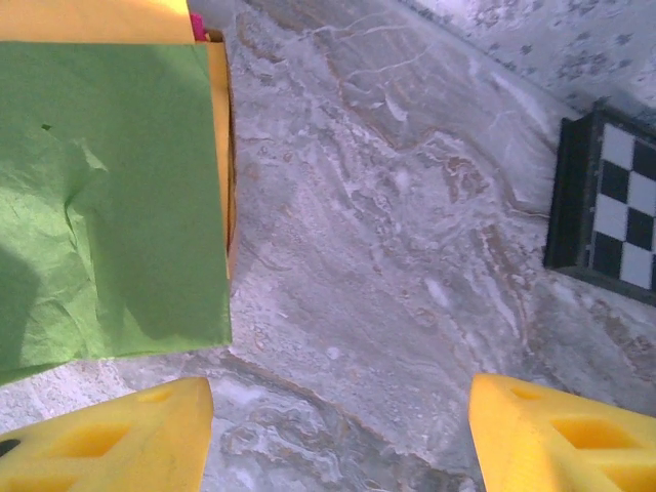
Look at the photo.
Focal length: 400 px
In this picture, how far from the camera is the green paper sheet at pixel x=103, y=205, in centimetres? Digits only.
22.7

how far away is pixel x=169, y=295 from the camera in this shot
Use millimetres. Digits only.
241

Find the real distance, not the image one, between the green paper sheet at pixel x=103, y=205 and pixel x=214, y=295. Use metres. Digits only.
0.084

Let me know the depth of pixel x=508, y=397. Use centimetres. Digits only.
7.6

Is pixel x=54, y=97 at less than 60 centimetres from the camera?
yes

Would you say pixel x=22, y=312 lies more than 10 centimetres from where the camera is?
yes

